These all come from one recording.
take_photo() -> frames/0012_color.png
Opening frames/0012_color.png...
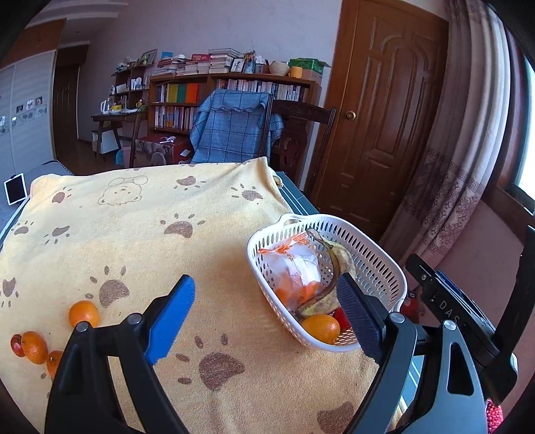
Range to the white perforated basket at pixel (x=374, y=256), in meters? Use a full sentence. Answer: From the lens, the white perforated basket at pixel (x=374, y=256) is about 0.244 metres away.
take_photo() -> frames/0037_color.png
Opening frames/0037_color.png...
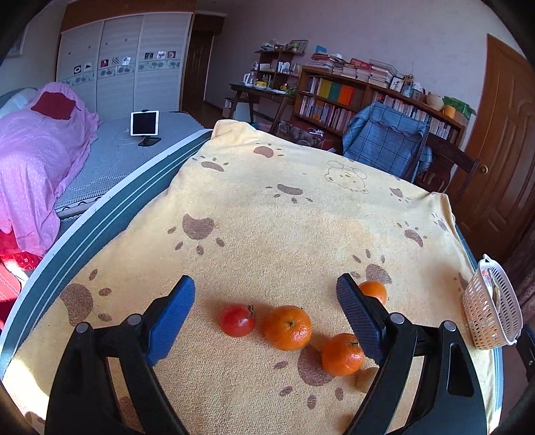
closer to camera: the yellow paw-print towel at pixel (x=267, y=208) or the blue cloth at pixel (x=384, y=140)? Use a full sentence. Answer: Between the yellow paw-print towel at pixel (x=267, y=208) and the blue cloth at pixel (x=384, y=140), the lens is nearest to the yellow paw-print towel.
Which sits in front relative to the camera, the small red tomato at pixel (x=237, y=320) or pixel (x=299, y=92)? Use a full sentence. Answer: Between the small red tomato at pixel (x=237, y=320) and pixel (x=299, y=92), the lens is nearest to the small red tomato at pixel (x=237, y=320).
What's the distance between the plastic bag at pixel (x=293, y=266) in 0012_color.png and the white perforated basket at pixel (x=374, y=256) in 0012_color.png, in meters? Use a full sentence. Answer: Measured point to point, the plastic bag at pixel (x=293, y=266) in 0012_color.png and the white perforated basket at pixel (x=374, y=256) in 0012_color.png are 0.117 metres apart.
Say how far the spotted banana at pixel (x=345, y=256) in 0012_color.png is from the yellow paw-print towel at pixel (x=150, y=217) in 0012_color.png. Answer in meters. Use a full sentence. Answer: A string stretched from the spotted banana at pixel (x=345, y=256) in 0012_color.png to the yellow paw-print towel at pixel (x=150, y=217) in 0012_color.png would measure 0.308 metres.
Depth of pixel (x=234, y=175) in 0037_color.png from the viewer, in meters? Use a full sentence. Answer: The camera sees pixel (x=234, y=175) in 0037_color.png at a depth of 0.339 metres.
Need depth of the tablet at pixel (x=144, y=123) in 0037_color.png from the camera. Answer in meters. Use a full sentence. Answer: From the lens, the tablet at pixel (x=144, y=123) in 0037_color.png is about 1.080 metres away.
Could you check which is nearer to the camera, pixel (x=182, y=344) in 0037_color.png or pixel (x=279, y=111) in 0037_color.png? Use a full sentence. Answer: Comparing pixel (x=182, y=344) in 0037_color.png with pixel (x=279, y=111) in 0037_color.png, the nearer to the camera is pixel (x=182, y=344) in 0037_color.png.
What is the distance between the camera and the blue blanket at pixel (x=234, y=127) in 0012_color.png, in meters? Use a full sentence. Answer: Relative to the camera, the blue blanket at pixel (x=234, y=127) in 0012_color.png sits at a depth of 1.232 metres.
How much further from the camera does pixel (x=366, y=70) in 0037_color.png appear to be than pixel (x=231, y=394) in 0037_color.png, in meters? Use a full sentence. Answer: Taking pixel (x=231, y=394) in 0037_color.png as the reference, pixel (x=366, y=70) in 0037_color.png is farther away by 1.044 metres.
